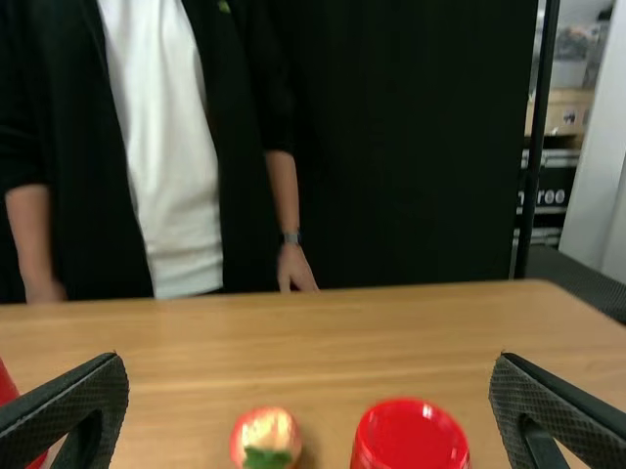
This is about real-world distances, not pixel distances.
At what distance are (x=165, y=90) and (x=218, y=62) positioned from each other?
0.098 meters

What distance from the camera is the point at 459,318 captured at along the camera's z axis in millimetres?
563

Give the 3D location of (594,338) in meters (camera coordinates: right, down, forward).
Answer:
(0.382, 0.136, 0.498)

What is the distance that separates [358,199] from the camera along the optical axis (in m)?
0.908

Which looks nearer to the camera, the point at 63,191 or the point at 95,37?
the point at 95,37

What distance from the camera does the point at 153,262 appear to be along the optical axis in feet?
2.199

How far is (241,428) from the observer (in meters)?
0.310

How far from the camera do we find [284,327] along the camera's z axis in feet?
1.817

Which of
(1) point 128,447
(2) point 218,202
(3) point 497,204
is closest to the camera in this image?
(1) point 128,447

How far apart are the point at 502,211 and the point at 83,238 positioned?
3.153 feet

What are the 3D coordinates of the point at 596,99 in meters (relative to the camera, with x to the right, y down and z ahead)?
(1.571, -0.746, 2.036)

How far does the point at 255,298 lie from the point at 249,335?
0.116 metres

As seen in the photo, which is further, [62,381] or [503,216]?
[503,216]

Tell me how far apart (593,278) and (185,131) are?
192.7 cm

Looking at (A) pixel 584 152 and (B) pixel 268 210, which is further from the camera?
(A) pixel 584 152

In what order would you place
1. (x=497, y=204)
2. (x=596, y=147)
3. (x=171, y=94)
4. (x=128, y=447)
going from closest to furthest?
(x=128, y=447), (x=171, y=94), (x=497, y=204), (x=596, y=147)

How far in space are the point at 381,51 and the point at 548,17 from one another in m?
0.495

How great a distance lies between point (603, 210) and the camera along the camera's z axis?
6.789ft

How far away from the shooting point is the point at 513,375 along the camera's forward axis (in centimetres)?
8.4

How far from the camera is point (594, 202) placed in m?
2.103

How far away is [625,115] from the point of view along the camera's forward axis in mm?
1964

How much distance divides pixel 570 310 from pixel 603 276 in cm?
154.2

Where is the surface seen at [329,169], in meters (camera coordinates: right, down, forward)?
(0.052, -0.154, 0.878)
